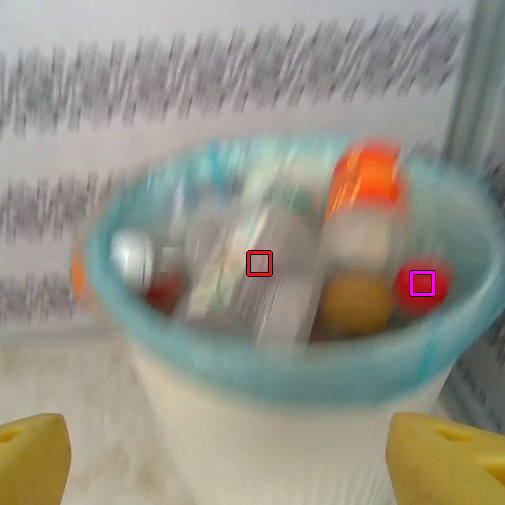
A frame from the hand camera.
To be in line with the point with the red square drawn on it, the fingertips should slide 2 centimetres to the right.
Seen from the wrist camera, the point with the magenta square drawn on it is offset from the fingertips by 11 centimetres to the right.
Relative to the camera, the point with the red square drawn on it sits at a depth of 26 centimetres.
